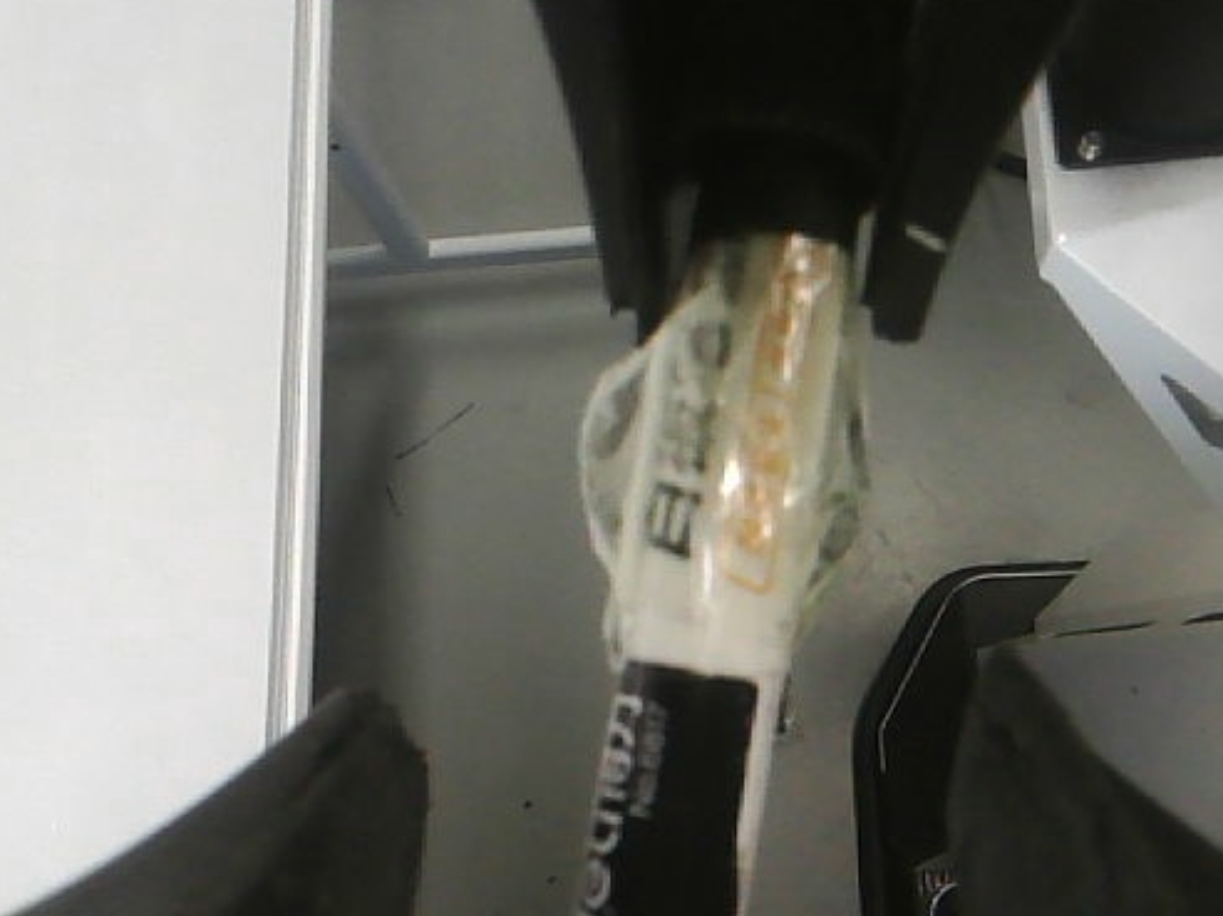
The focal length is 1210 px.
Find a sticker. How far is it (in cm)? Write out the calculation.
Pixel: (661, 899)
Opposite edges: (588, 835), (735, 859)
Apparent size = √((735 − 588)² + (859 − 835)²) = 149 px
Actual size ≈ 1.3 cm
Distance from the camera = focal length × actual size / apparent size = 1210 × 1.3 / 149 = 10.6 cm
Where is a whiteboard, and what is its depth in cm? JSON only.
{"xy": [107, 160], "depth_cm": 43.3}
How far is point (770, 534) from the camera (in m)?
0.105
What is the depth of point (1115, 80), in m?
0.376
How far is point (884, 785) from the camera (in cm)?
96.4
